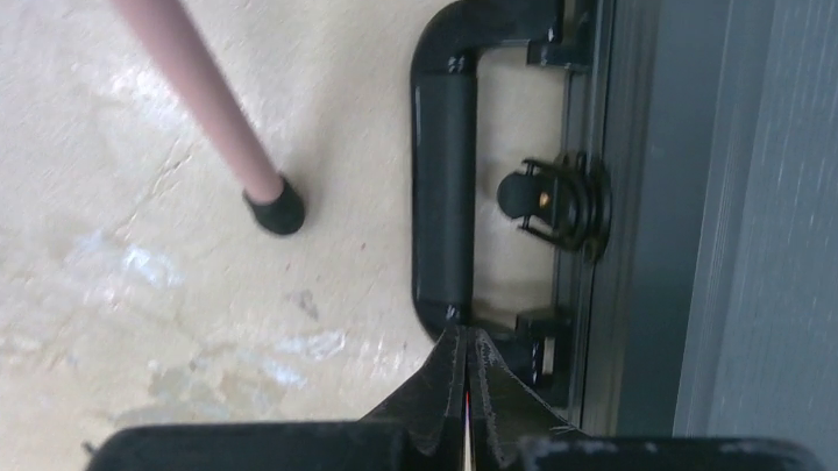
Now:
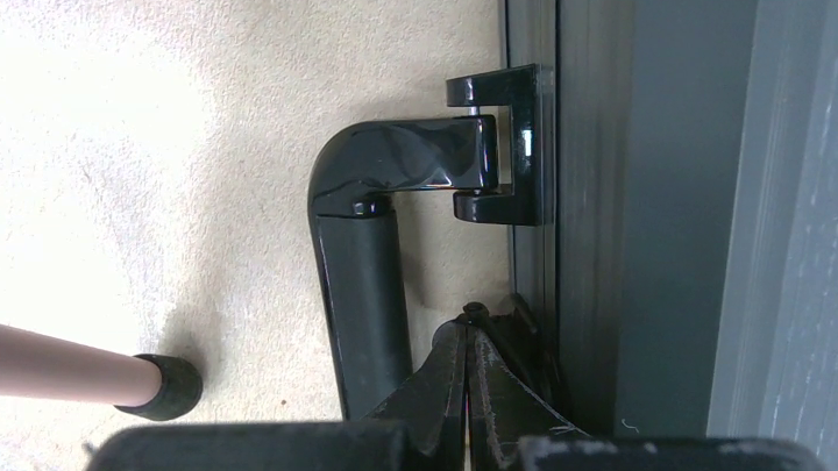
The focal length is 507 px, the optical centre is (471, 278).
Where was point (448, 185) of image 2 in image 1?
[525, 39]
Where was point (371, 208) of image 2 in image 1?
[461, 64]
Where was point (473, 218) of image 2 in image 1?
[542, 60]
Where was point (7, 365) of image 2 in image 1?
[215, 93]
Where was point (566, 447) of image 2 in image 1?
on the gripper
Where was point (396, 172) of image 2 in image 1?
[486, 31]
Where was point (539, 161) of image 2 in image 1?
[598, 8]
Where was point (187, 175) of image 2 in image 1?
[322, 40]
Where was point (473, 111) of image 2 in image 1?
out of view
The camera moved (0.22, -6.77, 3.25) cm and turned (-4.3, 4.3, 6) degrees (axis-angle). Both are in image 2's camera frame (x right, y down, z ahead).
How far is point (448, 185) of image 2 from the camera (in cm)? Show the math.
Same point in image 1: (525, 39)
Lens distortion: small
With the camera's turn undone = (525, 39) rotated by (4.3, -4.3, -6) degrees = (460, -11)
Shift in y = -11 − 185 = -196 px
Pixels from centre = -11 − 278 = -289 px
Depth = (focal length × move down − pixels from centre × move ahead) ÷ shift = (507 × (-6.77) − (-289) × 3.25) ÷ (-196) = (-3432.39 − (-939.25)) ÷ (-196) = -2493.14 ÷ (-196) = 12.7 cm
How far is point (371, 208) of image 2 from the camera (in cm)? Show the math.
Same point in image 1: (461, 64)
Lens distortion: small
With the camera's turn undone = (461, 64) rotated by (4.3, -4.3, -6) degrees = (396, 21)
Shift in y = 21 − 208 = -187 px
Pixels from centre = 21 − 278 = -257 px
Depth = (focal length × move down − pixels from centre × move ahead) ÷ shift = (507 × (-6.77) − (-257) × 3.25) ÷ (-187) = (-3432.39 − (-835.25)) ÷ (-187) = -2597.14 ÷ (-187) = 13.9 cm
